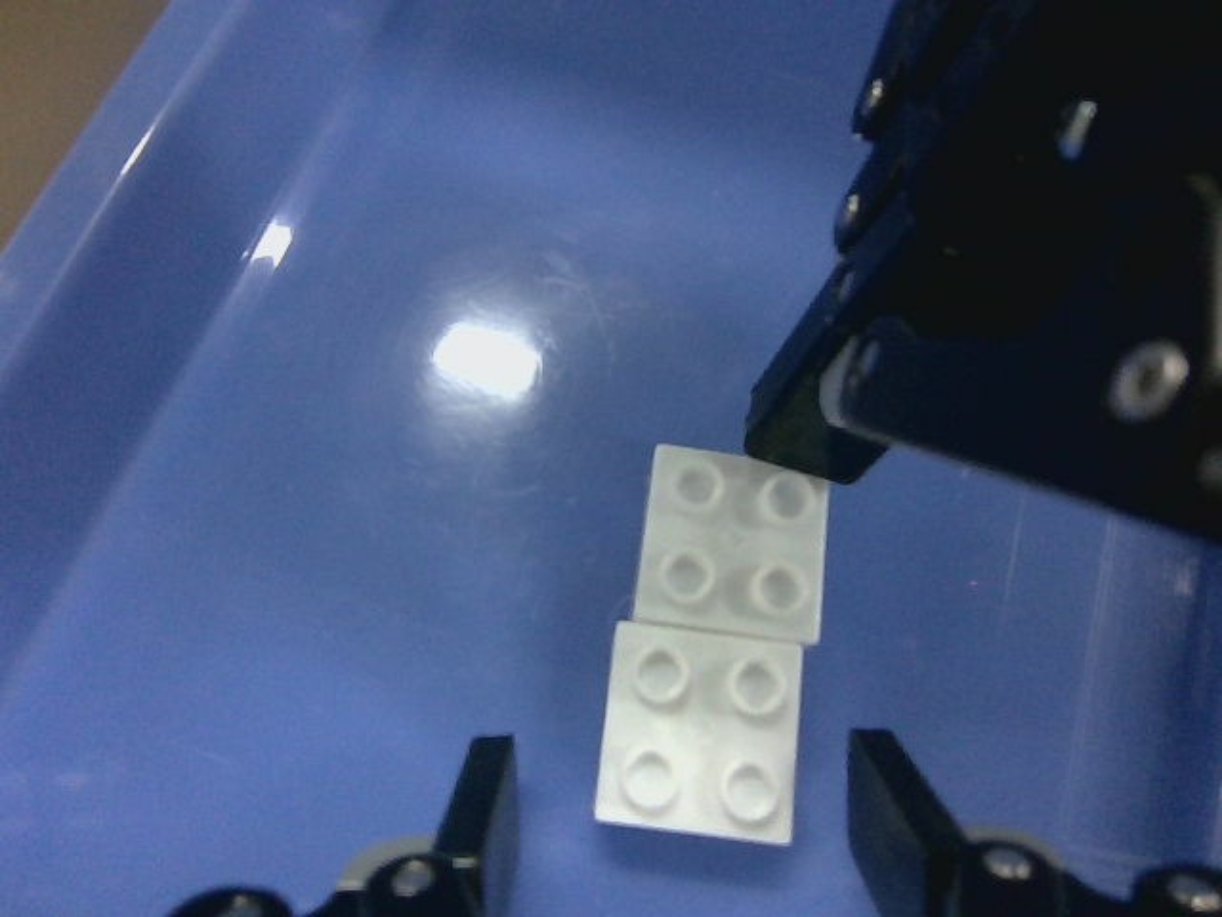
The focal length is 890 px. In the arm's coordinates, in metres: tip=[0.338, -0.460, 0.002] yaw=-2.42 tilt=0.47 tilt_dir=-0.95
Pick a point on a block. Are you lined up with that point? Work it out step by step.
Block: at (701, 705)
Where the gripper would land: (680, 778)
Error right in the image ≈ 0.001 m
Error up in the image ≈ 0.011 m
Image right, in the arm's axes = (cos(yaw), sin(yaw)) = (cos(-2.42), sin(-2.42)) = (-0.751, -0.661)
Image up, in the arm's axes = (-sin(yaw), cos(yaw)) = (0.661, -0.751)
Move = error right * image right + error up * image up = 0.001 * (-0.751, -0.661) + 0.011 * (0.661, -0.751) = (0.007, -0.009) m
New position = tip + move = (0.338, -0.460) + (0.007, -0.009) = (0.345, -0.469) m
Distance to move = sqrt(0.007^2 + (-0.009)^2) = 0.011 m
Lined up (within 0.02 m)? 0.011 < 0.02, so yes
